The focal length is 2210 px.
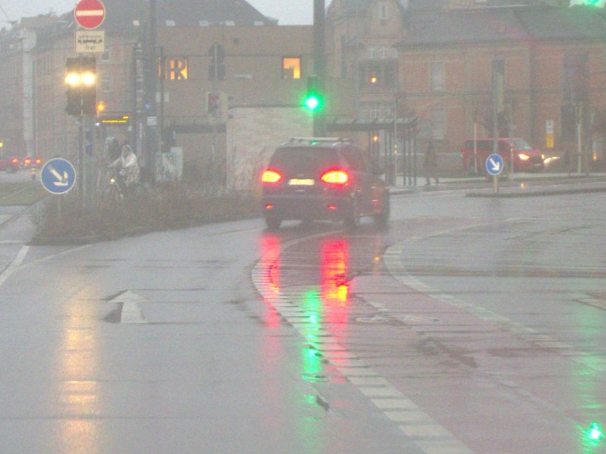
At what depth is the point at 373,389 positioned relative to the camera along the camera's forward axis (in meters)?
14.5

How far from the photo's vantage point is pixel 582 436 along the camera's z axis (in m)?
12.2

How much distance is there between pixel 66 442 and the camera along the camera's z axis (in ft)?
121

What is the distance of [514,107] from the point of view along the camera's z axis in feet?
210

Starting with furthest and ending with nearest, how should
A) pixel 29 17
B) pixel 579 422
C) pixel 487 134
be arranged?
pixel 487 134, pixel 29 17, pixel 579 422

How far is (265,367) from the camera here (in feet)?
122

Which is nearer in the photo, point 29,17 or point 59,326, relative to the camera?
point 59,326

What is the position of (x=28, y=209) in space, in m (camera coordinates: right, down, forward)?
(-4.61, -0.28, 36.91)

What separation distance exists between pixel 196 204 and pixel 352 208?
257 inches

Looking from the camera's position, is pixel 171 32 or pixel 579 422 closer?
pixel 579 422

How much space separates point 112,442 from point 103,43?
7464 millimetres

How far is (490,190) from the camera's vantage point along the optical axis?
210 ft

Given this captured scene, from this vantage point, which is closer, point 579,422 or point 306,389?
point 579,422

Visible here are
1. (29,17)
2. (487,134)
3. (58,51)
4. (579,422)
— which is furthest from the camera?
(487,134)

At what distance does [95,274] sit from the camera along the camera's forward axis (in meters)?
37.1

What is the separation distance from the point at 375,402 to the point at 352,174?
1158 inches

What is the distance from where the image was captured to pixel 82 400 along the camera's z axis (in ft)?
121

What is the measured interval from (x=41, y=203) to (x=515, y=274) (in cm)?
2919

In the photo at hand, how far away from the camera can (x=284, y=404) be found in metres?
37.2

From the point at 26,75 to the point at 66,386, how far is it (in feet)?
17.2

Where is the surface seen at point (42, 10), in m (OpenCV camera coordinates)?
(-4.86, -4.03, 41.07)

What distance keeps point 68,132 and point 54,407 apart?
4.59m

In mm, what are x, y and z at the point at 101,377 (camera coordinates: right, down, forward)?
(-3372, 2502, 36944)
